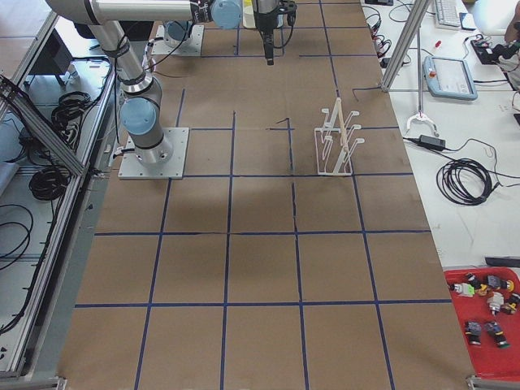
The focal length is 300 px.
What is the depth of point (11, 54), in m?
1.510
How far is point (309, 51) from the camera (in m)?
1.557
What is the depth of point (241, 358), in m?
0.872
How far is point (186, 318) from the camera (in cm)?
93.0
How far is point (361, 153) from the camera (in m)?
1.226
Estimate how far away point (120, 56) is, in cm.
94.9
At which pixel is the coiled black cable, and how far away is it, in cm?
(464, 181), 124.4 cm
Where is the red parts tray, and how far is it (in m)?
(492, 341), 0.942 m
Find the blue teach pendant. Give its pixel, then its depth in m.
(444, 77), 1.524 m
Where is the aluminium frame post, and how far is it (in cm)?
(416, 19), 110.0 cm
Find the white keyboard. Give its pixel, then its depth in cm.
(448, 18), 176.1 cm
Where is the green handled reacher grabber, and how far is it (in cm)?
(420, 115), 140.1 cm
